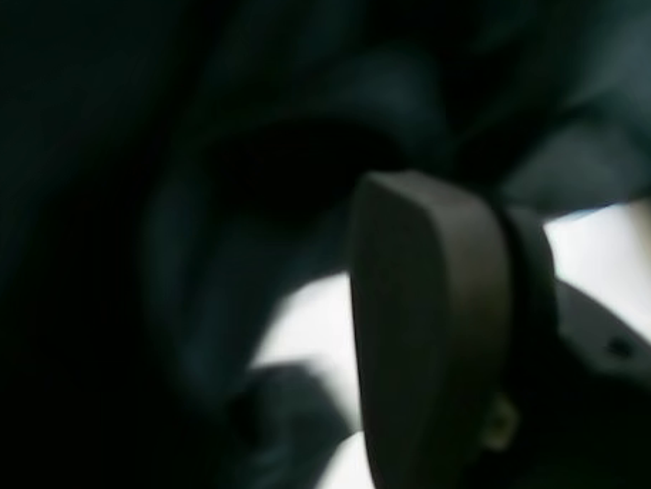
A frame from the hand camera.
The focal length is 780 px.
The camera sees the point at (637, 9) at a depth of 305 mm.
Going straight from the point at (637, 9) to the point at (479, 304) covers 255 mm.
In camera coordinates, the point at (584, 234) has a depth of 291 mm.
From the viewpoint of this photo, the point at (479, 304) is 85 mm away.
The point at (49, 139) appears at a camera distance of 154 mm.
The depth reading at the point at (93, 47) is 162 mm.
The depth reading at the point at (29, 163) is 152 mm.
